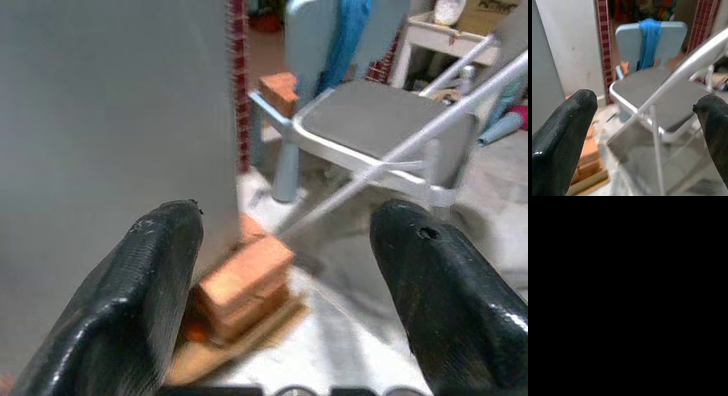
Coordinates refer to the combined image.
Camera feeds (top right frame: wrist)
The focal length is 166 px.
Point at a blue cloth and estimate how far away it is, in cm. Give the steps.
Position in the image: (649, 34)
Endpoints: (648, 67), (649, 18)
Apparent size = √((649 − 648)² + (67 − 18)²) = 49 px
Real size ≈ 24.8 cm
Depth = focal length × real size ÷ apparent size = 166 × 24.8 ÷ 49 = 84.0 cm
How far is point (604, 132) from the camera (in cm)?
108.1
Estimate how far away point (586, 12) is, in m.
0.90
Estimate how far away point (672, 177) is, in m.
0.84
